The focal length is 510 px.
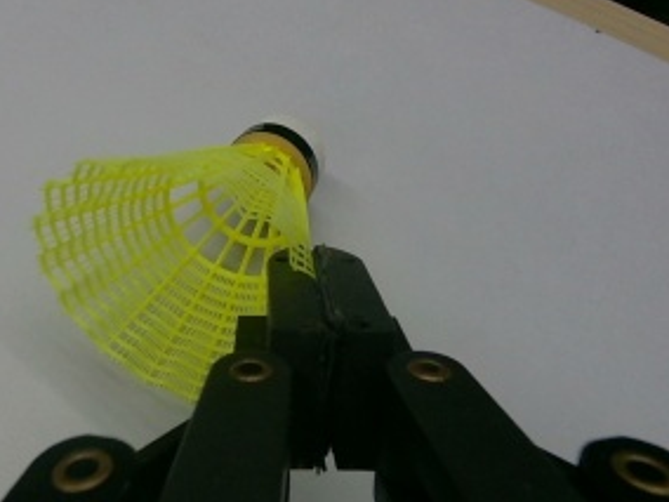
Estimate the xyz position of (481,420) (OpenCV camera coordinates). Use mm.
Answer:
(17, 20, 64)

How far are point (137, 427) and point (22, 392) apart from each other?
31 mm

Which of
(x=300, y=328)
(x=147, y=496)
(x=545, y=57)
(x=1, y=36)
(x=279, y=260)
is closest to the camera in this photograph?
(x=147, y=496)

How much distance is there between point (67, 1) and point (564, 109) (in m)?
0.21

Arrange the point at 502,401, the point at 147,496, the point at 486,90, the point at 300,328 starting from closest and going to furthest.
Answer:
the point at 147,496 → the point at 300,328 → the point at 502,401 → the point at 486,90

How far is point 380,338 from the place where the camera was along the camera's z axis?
7.8 cm

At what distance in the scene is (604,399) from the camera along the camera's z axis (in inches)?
6.07

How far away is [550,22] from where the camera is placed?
0.26m

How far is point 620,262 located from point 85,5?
8.97 inches

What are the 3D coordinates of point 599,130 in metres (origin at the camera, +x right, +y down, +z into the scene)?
(0.106, -0.049, 0.223)

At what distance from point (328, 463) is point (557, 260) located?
0.11 metres

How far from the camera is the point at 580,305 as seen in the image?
0.562ft

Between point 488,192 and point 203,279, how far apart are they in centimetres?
10.8

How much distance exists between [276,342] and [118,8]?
194mm

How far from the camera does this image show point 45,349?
12.4 cm

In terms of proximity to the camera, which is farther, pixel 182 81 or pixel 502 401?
pixel 182 81

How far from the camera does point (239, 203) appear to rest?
0.526 ft

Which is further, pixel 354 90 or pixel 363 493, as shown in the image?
pixel 354 90

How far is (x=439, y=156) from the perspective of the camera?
19.5 cm

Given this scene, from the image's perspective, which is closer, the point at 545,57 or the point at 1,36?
the point at 1,36

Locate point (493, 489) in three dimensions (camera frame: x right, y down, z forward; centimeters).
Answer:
(1.6, 2.4, 5.3)

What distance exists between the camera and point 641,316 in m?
0.17

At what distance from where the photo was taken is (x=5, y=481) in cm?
10.6
